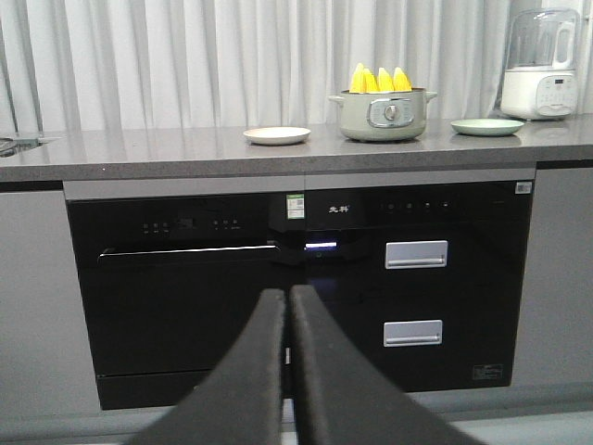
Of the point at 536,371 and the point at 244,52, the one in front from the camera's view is the point at 536,371.
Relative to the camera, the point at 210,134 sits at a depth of 1.52 metres.
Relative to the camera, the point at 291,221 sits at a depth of 1.18 metres.
